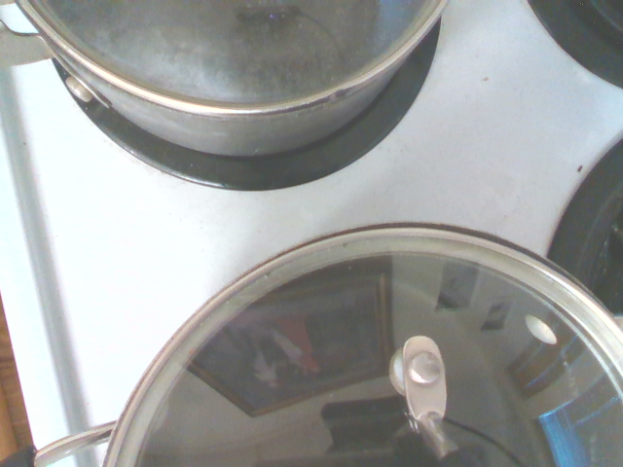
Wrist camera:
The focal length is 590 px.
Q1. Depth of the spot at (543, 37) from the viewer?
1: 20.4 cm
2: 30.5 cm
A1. 2

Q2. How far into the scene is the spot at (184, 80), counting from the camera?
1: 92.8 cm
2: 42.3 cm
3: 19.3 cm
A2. 3

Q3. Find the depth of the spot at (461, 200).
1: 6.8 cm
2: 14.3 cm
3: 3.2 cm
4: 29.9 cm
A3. 4

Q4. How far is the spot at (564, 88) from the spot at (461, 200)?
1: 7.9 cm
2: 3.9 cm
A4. 1

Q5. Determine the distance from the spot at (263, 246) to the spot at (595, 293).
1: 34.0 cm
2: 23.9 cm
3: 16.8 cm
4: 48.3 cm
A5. 3

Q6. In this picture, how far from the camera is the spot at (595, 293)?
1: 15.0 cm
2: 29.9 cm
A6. 2

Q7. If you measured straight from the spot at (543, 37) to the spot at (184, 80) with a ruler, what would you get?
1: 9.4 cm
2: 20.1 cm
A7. 2

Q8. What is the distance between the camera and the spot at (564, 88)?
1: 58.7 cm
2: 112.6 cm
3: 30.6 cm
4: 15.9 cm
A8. 3

